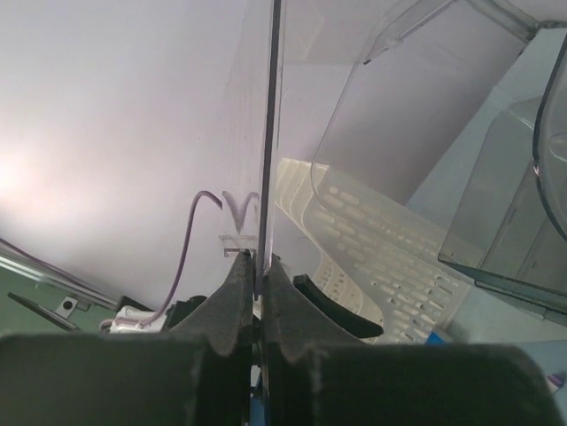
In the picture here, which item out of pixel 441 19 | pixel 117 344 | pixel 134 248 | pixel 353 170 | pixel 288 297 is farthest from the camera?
pixel 134 248

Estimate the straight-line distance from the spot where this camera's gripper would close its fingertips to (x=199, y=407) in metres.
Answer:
0.12

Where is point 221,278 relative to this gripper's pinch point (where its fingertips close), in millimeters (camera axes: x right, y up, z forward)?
(-153, -154, 850)

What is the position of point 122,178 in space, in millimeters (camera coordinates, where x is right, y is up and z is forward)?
(-370, 78, 858)

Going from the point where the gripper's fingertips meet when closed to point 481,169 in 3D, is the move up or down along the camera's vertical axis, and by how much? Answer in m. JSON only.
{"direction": "up", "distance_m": 0.063}

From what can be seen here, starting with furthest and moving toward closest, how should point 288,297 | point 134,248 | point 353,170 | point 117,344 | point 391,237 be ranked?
point 134,248 → point 353,170 → point 391,237 → point 288,297 → point 117,344

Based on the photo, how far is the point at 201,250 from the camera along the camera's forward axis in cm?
95.7

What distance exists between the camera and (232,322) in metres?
0.08

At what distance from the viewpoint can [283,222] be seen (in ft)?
3.05

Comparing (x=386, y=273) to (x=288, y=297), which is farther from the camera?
(x=386, y=273)

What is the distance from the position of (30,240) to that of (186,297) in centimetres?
41.8

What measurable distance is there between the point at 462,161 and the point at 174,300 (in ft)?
2.53

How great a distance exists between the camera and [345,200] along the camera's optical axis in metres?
0.51

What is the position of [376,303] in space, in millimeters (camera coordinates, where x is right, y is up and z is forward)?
(130, -128, 547)

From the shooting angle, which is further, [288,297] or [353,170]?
[353,170]

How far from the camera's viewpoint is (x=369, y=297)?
0.54 meters

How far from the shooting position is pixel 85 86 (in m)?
0.76

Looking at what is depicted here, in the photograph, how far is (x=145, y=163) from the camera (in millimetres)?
844

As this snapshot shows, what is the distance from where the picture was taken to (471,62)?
2.541 ft

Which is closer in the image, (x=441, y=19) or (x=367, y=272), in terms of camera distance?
(x=367, y=272)

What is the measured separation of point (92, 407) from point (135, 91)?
0.84 metres

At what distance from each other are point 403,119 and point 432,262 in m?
0.38

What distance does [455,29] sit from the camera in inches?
29.36

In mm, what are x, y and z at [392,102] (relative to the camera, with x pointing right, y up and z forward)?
(226, 229, 805)

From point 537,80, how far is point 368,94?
0.937 feet

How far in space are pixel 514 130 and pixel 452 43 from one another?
440 millimetres

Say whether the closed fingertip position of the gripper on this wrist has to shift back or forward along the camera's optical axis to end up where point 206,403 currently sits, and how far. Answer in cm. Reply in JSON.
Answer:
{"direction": "back", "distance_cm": 11.2}
